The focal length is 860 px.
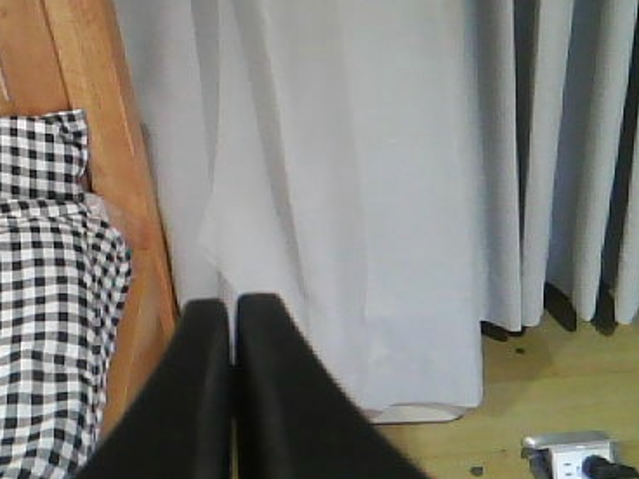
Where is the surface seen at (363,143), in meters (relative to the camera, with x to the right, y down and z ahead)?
(0.056, -0.120, 1.081)

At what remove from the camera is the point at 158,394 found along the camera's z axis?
3.58 inches

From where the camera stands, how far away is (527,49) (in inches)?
46.36

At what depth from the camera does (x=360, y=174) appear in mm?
1100

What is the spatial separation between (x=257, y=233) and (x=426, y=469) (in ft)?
1.402

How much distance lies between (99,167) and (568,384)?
0.801m

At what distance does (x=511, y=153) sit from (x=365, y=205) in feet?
0.812

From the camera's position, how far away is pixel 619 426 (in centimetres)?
132.1

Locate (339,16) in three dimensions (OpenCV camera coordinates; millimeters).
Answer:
(25, -263, 1004)

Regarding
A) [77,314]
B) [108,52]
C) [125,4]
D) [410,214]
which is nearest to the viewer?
[77,314]

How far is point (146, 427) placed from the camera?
8.5 cm

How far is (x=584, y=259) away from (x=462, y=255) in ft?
0.991

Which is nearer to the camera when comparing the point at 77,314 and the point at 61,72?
the point at 77,314

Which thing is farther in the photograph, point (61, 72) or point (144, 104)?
point (144, 104)

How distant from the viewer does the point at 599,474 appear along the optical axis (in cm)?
122.6

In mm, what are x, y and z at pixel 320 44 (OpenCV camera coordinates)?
(3, -230, 1006)

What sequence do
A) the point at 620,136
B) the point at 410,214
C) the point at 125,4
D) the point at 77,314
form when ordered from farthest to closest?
the point at 620,136 → the point at 410,214 → the point at 125,4 → the point at 77,314

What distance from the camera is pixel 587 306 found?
4.641ft

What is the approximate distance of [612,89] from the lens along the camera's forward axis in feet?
3.925

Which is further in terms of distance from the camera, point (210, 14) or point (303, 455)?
point (210, 14)

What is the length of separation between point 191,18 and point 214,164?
188 millimetres

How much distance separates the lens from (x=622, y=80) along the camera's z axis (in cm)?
119.0

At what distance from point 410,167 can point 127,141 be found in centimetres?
35.8
